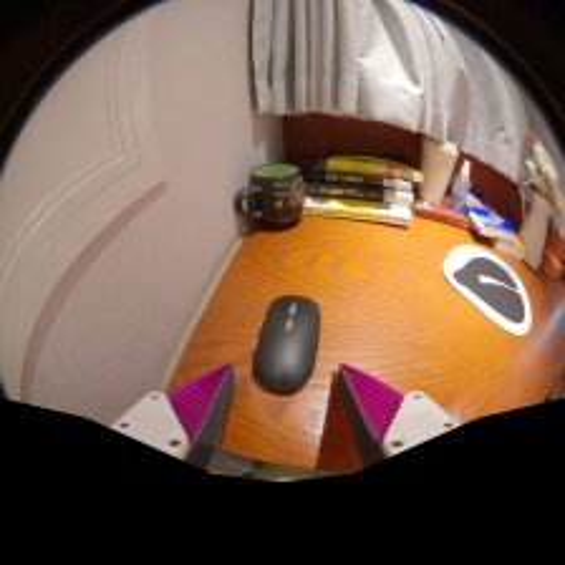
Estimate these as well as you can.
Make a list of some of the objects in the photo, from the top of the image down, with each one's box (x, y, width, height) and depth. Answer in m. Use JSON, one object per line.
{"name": "white cup", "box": [419, 136, 40, 68], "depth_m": 0.310}
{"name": "book", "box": [325, 154, 99, 28], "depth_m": 0.384}
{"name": "book", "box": [300, 156, 114, 36], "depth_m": 0.401}
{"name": "dark green mug", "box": [235, 164, 70, 60], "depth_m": 0.317}
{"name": "book", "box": [305, 182, 109, 25], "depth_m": 0.397}
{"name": "book", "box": [414, 194, 58, 36], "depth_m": 0.380}
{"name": "book", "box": [303, 197, 111, 30], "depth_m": 0.353}
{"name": "black computer mouse", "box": [252, 295, 68, 98], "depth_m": 0.182}

